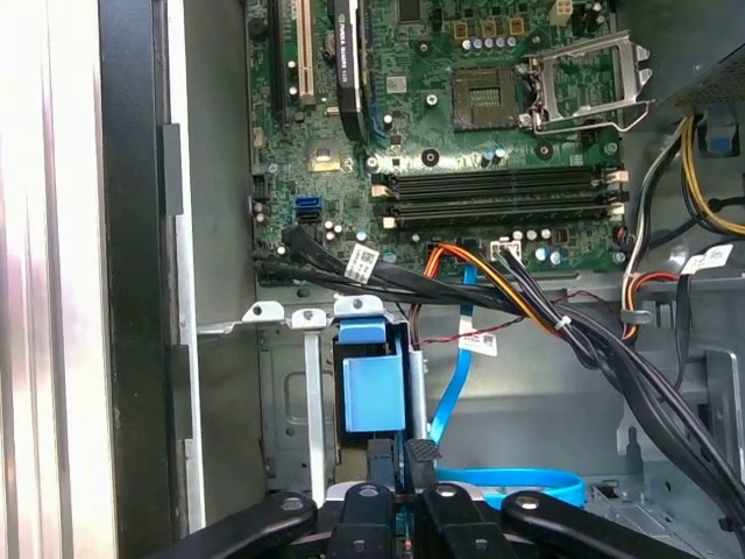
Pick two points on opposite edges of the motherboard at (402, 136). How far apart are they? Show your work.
Real size ≈ 24.3 cm
Endpoints: (250, 136), (619, 136)
Size in pixels = 619 - 250 = 369 px
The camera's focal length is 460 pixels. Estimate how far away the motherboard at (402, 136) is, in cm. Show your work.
Depth = focal length * real size / size in pixels = 460 * 24.3 / 369 = 30.3 cm
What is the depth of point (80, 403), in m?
0.33
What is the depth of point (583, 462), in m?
0.31
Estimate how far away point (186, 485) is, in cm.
15.4
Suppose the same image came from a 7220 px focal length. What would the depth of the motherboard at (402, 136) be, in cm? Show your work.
Depth = focal length * real size / size in pixels = 7220 * 24.3 / 369 = 475.5 cm
